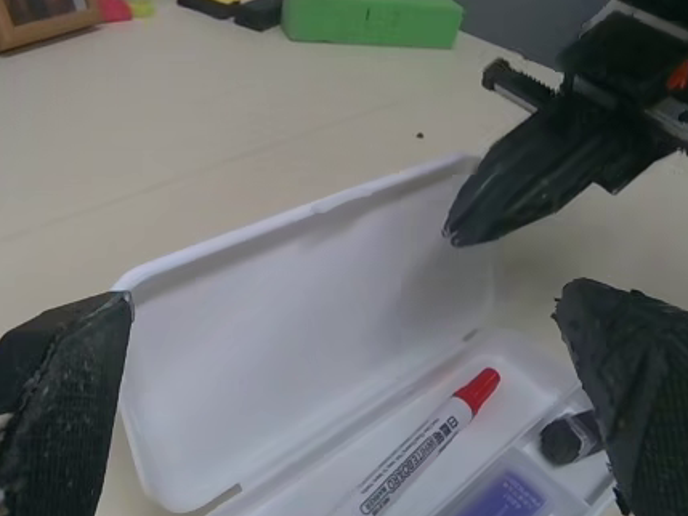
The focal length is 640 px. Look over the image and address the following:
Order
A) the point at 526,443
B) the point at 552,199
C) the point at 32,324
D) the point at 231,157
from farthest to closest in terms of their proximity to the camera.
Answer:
the point at 231,157 → the point at 526,443 → the point at 552,199 → the point at 32,324

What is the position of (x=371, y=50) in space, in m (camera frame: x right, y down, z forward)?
(0.028, -0.224, 0.681)

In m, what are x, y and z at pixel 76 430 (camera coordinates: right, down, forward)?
(-0.033, 0.021, 0.075)

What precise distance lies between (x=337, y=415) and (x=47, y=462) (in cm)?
21.1

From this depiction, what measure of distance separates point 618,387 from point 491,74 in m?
0.222

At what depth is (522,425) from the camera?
11.55 inches

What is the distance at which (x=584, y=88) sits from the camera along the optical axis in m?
0.238

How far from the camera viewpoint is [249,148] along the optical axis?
17.86 inches

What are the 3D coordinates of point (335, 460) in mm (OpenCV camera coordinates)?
(-4, 82, 256)

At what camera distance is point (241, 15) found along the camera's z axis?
2.183 feet

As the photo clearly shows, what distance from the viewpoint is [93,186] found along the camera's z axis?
381 millimetres

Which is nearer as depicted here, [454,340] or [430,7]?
[454,340]

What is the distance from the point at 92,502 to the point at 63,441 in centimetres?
1.4

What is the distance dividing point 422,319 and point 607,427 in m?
0.212

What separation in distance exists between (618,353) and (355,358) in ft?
0.622

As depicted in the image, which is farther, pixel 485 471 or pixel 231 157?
pixel 231 157

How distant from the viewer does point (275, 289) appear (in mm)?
228

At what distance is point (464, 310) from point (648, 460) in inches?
9.89

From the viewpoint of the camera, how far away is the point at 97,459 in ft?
0.271

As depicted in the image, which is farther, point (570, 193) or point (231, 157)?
point (231, 157)

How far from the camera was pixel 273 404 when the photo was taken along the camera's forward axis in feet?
0.788

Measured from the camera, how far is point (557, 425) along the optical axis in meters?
0.283

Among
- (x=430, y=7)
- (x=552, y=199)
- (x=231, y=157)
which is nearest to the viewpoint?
(x=552, y=199)
